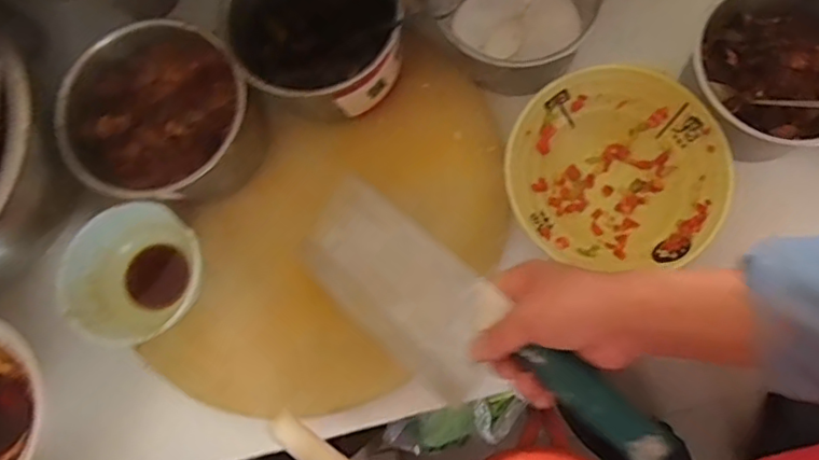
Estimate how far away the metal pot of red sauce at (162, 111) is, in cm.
55.0
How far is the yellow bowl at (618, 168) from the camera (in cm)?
56.8
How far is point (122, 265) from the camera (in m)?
0.519
